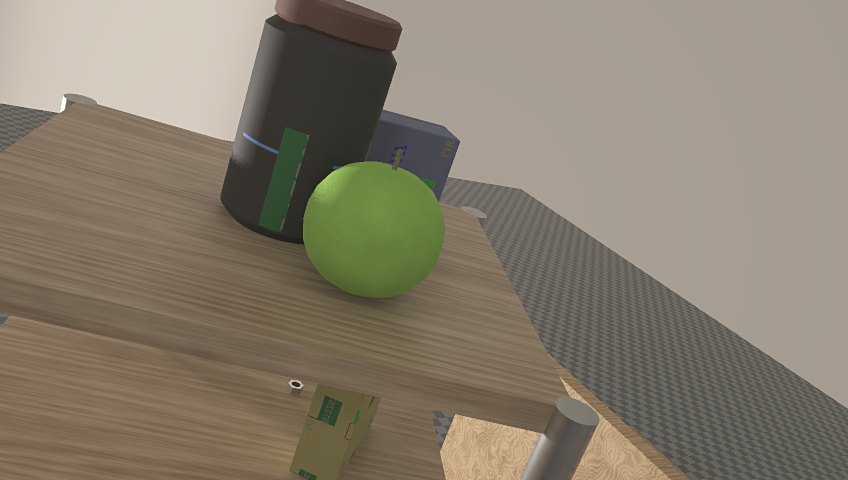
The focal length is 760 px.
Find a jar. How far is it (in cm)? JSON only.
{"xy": [307, 109], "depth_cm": 38.1}
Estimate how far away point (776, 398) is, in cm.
412.9
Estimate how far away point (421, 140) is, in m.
0.492
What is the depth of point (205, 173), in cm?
47.0
